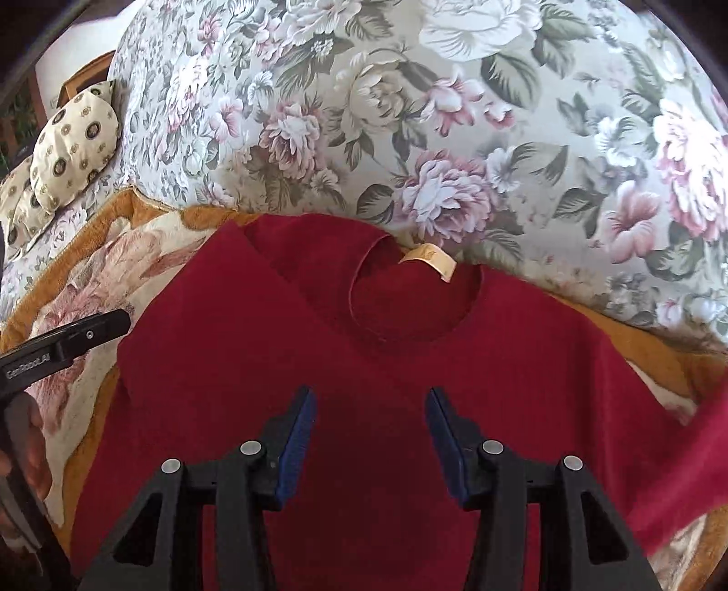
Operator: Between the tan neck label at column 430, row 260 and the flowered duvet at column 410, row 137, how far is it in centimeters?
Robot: 9.9 cm
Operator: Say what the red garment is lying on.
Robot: It is lying on a cream blanket with a golden-brown border.
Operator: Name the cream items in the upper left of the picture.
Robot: They are cushions.
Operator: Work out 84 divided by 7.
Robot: 12
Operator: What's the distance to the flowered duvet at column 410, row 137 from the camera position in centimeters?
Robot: 17.7 cm
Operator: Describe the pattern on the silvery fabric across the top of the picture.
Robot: It has large pink and white flowers with grey-green leaves.
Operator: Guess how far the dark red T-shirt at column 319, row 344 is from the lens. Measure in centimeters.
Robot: 15.2 cm
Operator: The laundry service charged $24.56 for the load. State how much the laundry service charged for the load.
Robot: The laundry service charged $24.56.
